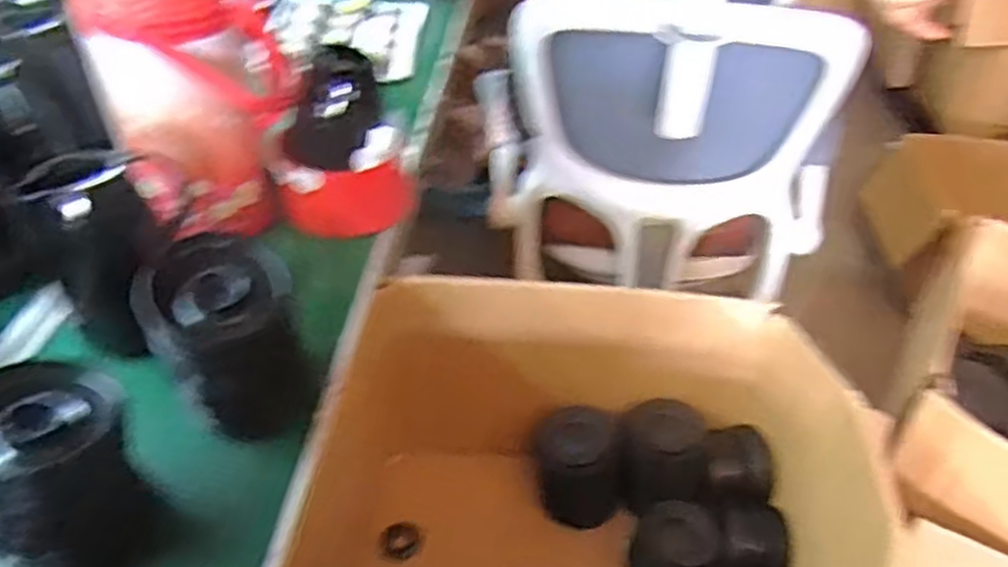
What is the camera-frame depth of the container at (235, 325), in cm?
74.0
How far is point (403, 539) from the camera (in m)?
1.109
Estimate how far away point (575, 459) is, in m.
1.079
